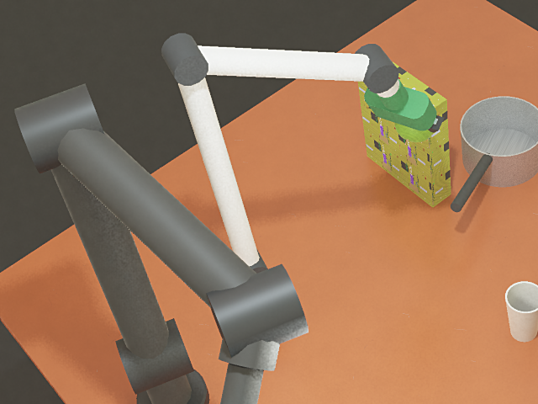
<question>Estimate the distance between the camera and the surface at (153, 283). In m, please. Tell me briefly.</question>
<answer>Roughly 2.24 m.</answer>
<question>Need the farther of the cup at (523, 310) and the pot at (498, 136) from the camera. Tell me briefly.</question>
<answer>The pot.</answer>
<question>Is the camera more than 1.1 m away from the surface at (400, 379)? Yes or no?</question>
<answer>Yes</answer>
<question>Depth comparison between the surface at (92, 138) and the surface at (323, 85): which is farther? Answer in a sentence.</question>
<answer>That's the surface at (323, 85).</answer>
